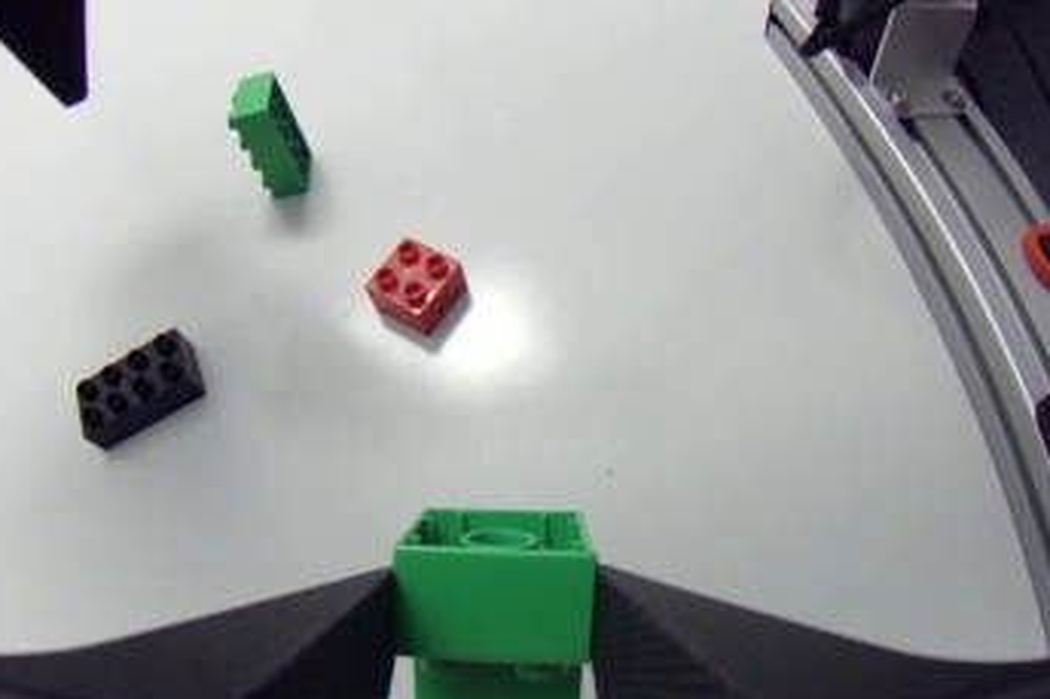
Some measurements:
Operator: open gripper how much for the small red brick near (x=419, y=288)? Round it.
Robot: Just about 4 cm.
Operator: From this vantage point, how far off is the green brick near (x=496, y=602)? Round it.
Robot: Maybe 10 cm.
Operator: What's the 3D distance the long black brick near (x=138, y=386) to the green brick near (x=496, y=602)? Round it.
Robot: About 25 cm.
